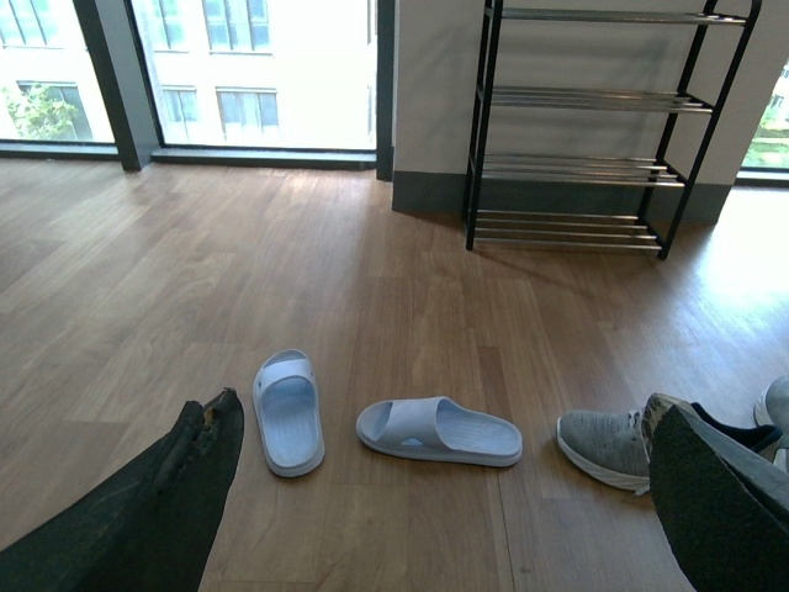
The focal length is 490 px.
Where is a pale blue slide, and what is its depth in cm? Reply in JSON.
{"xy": [432, 428], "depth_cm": 67.3}
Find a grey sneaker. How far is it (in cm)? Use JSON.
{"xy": [771, 410], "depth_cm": 74.2}
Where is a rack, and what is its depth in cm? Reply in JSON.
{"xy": [618, 233], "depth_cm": 133.7}
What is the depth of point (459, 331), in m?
0.937
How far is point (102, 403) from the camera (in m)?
0.759
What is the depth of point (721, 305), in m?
1.030
